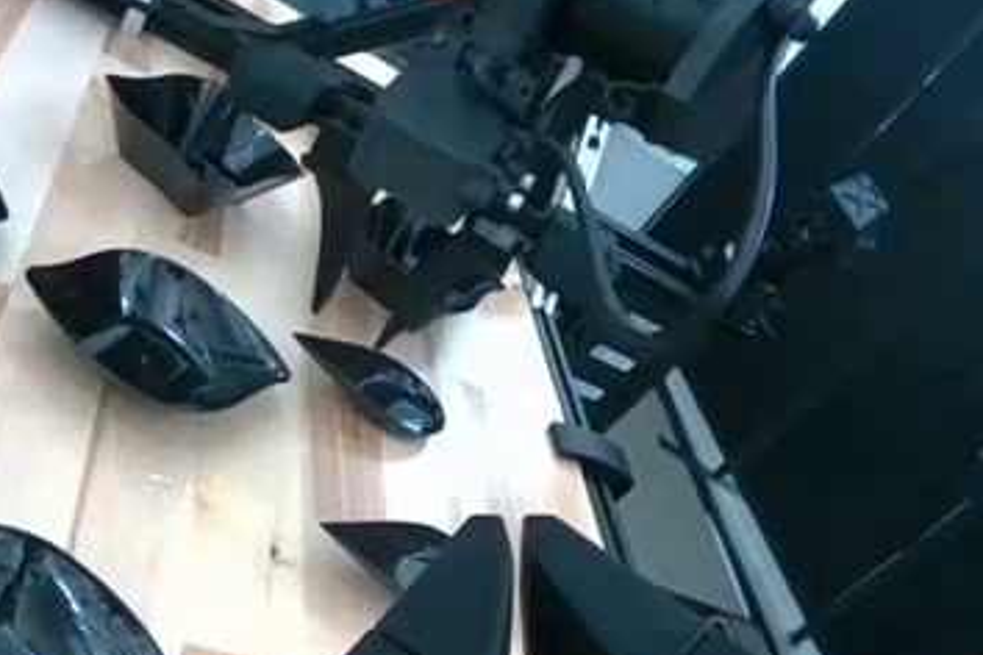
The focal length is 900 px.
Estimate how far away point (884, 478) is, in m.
2.169
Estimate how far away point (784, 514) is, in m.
2.376
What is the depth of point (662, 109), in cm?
33.2
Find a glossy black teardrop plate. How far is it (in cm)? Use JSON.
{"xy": [167, 337], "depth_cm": 36.1}
